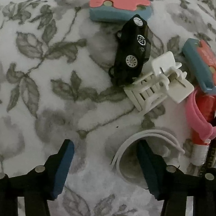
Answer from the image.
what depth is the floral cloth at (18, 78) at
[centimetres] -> ~12.1 centimeters
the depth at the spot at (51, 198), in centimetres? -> ~6.1 centimeters
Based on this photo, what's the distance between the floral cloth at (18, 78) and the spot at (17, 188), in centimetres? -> ~10.7 centimeters
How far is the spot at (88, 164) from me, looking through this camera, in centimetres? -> ~11.8 centimeters
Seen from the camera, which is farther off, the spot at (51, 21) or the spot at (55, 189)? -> the spot at (51, 21)
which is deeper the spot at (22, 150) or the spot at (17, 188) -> the spot at (22, 150)
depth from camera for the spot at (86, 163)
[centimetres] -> ~11.8 centimeters
